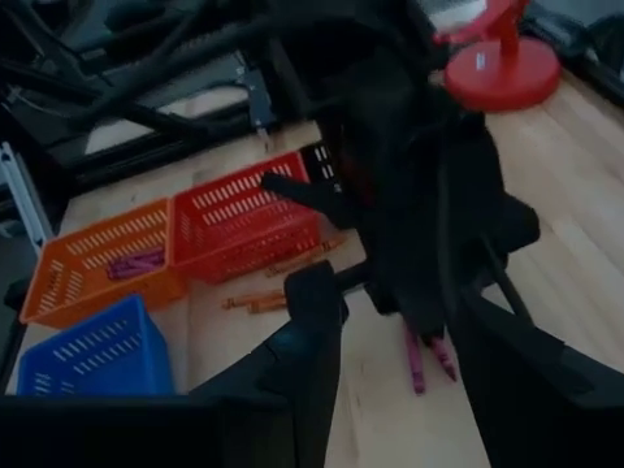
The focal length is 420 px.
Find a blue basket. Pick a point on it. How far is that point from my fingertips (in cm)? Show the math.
Where the fingertips would meet: at (399, 307), depth ≈ 10.9 cm
Blue basket: at (104, 358), depth ≈ 40.1 cm
Forward = object depth - fingertip depth = 40.1 - 10.9 = 29.2 cm
Right of the fingertips ≈ -25.4 cm
Down from the fingertips ≈ 9.9 cm
Total distance = √(forward² + right² + down²) = √(29.2² + (-25.4)² + 9.9²) = 39.9 cm
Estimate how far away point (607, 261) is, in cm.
36.7
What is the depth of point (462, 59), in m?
0.58
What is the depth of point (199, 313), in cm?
42.8
